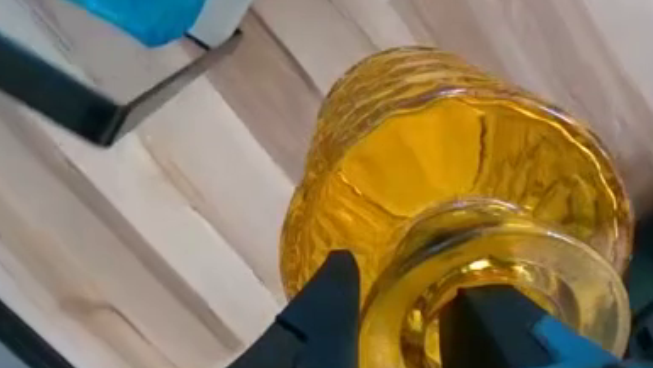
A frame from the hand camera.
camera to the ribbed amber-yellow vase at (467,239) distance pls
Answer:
8.8 centimeters
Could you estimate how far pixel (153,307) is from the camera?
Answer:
33.6 centimeters
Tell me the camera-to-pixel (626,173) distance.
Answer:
31.4 centimeters
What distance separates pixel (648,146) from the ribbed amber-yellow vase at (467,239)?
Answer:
27.6 centimeters
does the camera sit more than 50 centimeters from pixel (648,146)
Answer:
no
